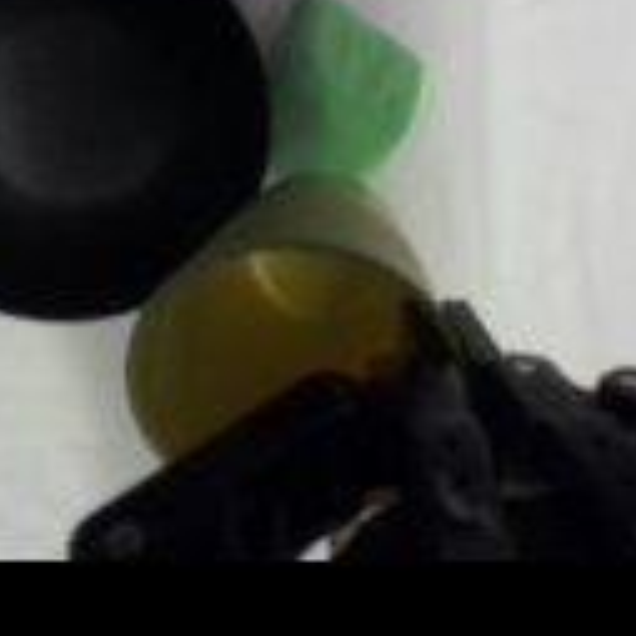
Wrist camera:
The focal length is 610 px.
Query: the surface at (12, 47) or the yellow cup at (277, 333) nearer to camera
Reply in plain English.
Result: The yellow cup at (277, 333), it seems.
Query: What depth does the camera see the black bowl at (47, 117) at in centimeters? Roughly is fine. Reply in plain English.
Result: 30 cm.
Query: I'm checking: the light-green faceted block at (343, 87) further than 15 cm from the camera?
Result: yep
